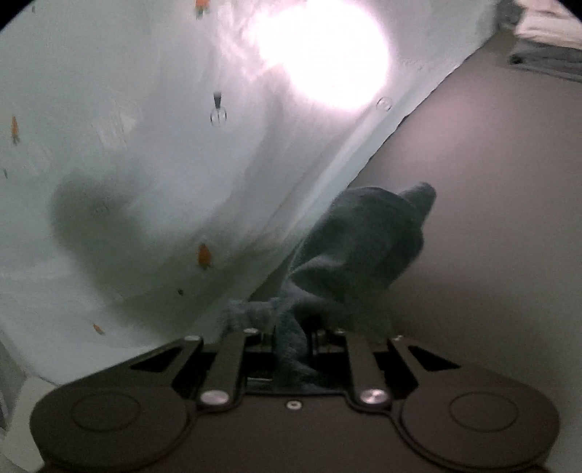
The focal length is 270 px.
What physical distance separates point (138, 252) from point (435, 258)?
545 mm

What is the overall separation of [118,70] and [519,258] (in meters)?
0.599

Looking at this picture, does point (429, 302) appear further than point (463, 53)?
No

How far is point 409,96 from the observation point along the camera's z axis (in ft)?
1.307

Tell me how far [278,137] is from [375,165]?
16.8 cm

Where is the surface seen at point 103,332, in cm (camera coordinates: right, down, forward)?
(-58.5, 24.3, 63.1)

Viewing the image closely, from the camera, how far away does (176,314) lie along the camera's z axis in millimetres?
633

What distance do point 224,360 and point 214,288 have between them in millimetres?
558

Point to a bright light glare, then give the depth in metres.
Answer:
[320,51], 0.348 metres

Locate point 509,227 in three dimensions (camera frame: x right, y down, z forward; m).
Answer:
(0.193, -0.022, 0.183)

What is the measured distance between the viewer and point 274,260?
54.9 cm

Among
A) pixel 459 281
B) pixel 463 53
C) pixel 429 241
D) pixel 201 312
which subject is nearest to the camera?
pixel 459 281

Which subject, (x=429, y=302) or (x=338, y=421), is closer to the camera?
(x=338, y=421)

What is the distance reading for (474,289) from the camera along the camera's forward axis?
19.3cm

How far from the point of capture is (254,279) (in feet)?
1.938

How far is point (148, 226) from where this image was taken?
47.4 cm

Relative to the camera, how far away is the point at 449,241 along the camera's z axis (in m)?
0.238

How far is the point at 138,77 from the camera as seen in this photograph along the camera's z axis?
0.318 m
